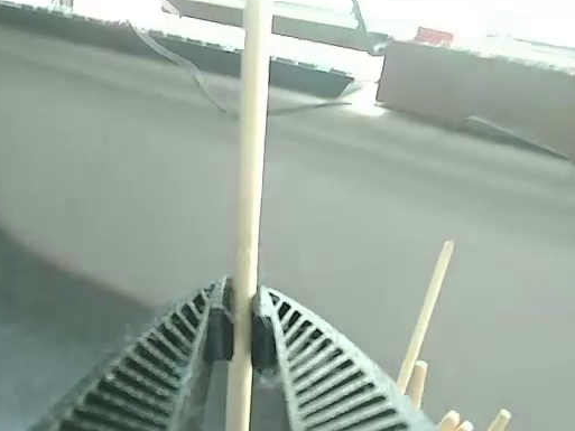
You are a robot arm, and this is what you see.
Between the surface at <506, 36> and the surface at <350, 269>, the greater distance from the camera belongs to the surface at <506, 36>.
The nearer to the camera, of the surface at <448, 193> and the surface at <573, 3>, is the surface at <448, 193>.
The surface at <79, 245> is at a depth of 62 centimetres.
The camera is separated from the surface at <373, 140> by 39 centimetres.
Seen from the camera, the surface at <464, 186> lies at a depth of 39 centimetres.
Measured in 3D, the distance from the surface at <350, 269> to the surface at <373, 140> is 13 centimetres.
